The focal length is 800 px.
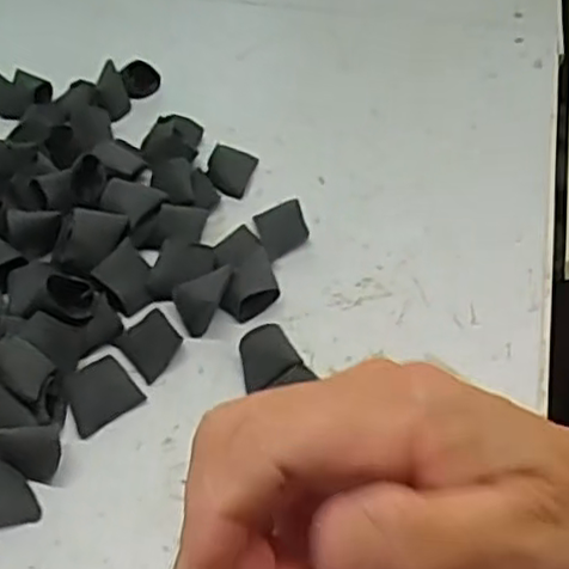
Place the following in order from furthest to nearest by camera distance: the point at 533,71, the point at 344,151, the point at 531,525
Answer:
1. the point at 533,71
2. the point at 344,151
3. the point at 531,525

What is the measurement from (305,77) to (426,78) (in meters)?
0.107

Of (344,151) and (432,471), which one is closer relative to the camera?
(432,471)

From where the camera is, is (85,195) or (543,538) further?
(85,195)

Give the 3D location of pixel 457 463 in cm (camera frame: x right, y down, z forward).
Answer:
(3.8, 3.9, 17.2)

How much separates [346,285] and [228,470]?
0.374 metres

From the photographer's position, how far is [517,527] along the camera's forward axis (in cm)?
16.8

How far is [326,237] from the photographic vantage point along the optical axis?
570 mm

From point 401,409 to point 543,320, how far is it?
36.8 cm

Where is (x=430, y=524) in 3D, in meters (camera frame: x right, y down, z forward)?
(0.030, 0.049, 0.160)

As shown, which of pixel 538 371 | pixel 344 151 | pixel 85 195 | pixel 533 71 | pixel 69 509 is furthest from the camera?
pixel 533 71

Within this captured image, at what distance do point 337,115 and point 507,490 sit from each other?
20.37 inches

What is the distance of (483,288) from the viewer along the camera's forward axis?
53.3cm

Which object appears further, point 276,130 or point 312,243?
point 276,130

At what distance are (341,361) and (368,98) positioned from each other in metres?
0.269

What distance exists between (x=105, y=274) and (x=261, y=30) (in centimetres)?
33.9

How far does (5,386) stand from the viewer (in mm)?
442

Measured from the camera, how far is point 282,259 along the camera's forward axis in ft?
1.810

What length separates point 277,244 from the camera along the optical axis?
571mm

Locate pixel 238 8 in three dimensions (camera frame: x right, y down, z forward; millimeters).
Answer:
(-43, -260, 771)

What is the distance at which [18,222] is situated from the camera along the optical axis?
539mm

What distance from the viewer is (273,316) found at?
520mm

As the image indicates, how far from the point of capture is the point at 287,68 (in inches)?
27.50
